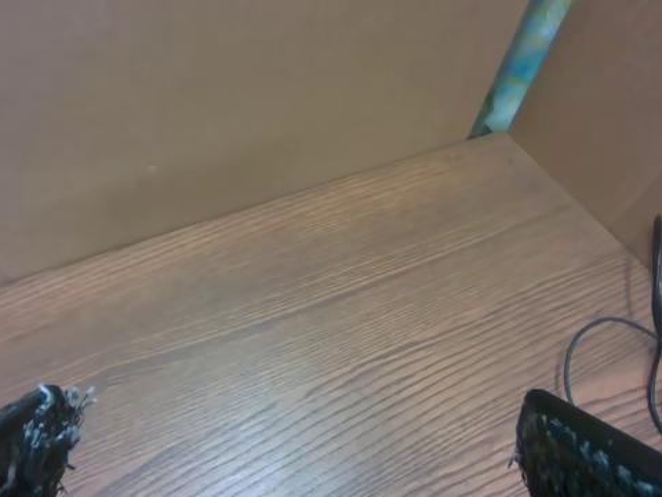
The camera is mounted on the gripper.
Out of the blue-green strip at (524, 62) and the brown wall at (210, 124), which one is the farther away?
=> The blue-green strip.
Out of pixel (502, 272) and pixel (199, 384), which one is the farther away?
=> Pixel (502, 272).
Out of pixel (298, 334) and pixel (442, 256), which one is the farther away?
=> Pixel (442, 256).
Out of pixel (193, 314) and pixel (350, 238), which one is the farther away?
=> Pixel (350, 238).
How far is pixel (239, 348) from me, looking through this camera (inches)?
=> 19.1 inches.
